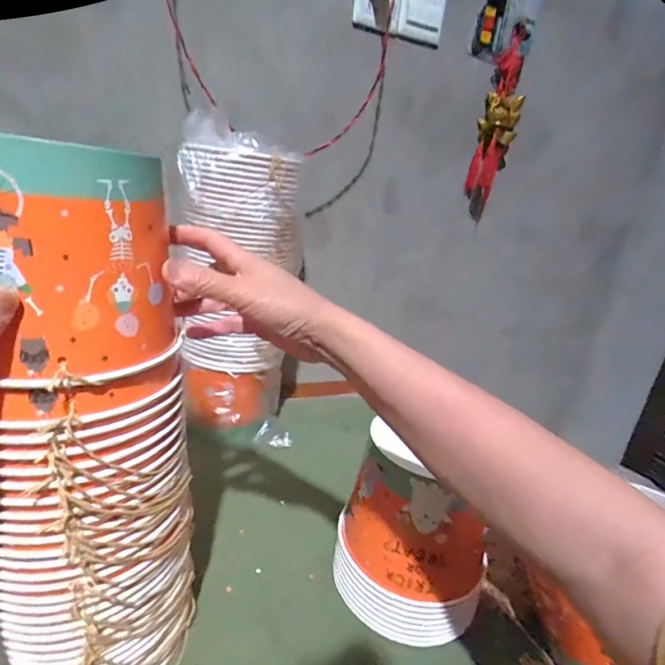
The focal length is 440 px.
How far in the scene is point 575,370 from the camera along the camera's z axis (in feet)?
4.84

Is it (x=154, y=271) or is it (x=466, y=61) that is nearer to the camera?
(x=154, y=271)

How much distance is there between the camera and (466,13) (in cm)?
83.5

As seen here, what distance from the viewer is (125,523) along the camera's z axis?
1.021 feet

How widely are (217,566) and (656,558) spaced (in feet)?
1.42

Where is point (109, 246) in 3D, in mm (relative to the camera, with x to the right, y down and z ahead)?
(-134, -52, 263)

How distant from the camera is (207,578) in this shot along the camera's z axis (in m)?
0.49

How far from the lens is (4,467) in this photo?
26.8 cm

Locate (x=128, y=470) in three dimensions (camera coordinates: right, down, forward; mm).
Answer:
(-141, 95, 303)

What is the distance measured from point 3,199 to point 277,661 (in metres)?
0.43

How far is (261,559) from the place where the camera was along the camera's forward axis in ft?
1.69

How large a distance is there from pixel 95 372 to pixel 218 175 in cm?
37.5

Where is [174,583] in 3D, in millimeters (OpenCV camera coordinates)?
(-138, 220, 384)

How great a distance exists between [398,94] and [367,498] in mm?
704

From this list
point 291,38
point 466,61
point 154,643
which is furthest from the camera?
point 466,61

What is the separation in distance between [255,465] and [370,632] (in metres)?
0.28

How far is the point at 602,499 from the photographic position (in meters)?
0.25

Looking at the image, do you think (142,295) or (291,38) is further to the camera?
(291,38)

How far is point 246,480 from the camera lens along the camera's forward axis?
63.1 cm

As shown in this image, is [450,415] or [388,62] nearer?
[450,415]

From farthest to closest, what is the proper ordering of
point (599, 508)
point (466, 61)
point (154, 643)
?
point (466, 61), point (154, 643), point (599, 508)

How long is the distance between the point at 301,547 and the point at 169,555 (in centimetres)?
21.2

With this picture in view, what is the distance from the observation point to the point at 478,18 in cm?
83.8
